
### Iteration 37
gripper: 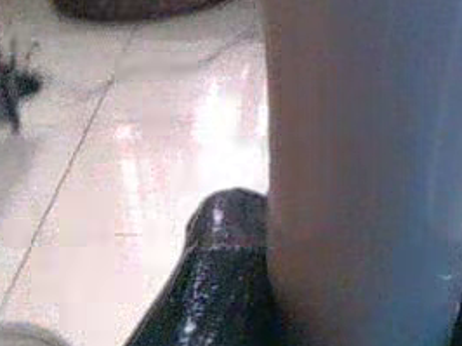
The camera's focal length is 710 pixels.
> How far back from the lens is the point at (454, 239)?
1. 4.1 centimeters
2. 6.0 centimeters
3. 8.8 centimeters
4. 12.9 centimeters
2
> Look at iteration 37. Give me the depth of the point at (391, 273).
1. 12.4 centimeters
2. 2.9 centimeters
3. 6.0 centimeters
3

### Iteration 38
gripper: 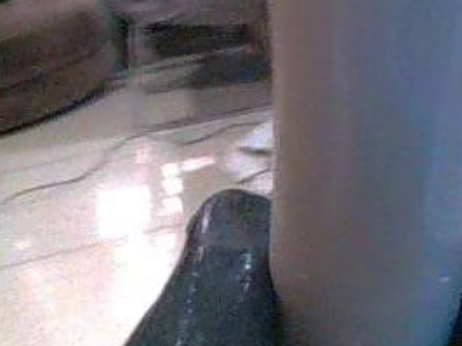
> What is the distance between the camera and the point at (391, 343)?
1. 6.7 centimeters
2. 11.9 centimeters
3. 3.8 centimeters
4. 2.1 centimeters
1

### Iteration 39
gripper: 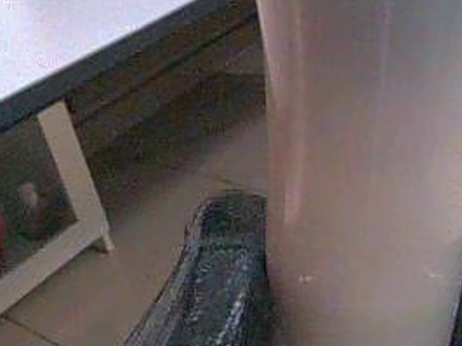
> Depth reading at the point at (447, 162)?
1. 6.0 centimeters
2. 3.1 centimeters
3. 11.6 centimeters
1
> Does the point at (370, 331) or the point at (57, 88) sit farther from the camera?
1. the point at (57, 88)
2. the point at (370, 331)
1
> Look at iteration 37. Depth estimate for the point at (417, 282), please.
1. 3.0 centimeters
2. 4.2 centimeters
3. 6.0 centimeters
3
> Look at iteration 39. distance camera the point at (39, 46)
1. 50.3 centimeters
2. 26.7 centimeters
1
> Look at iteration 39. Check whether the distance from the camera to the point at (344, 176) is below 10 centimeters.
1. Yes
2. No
1
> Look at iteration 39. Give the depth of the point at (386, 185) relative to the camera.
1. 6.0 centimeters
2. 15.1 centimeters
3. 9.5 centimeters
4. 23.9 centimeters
1
